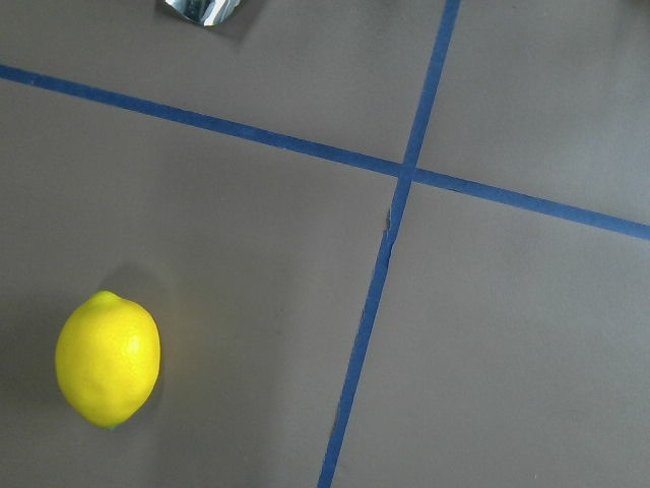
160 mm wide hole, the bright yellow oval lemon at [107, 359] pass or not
Yes
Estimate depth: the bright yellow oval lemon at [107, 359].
About 29.8 cm
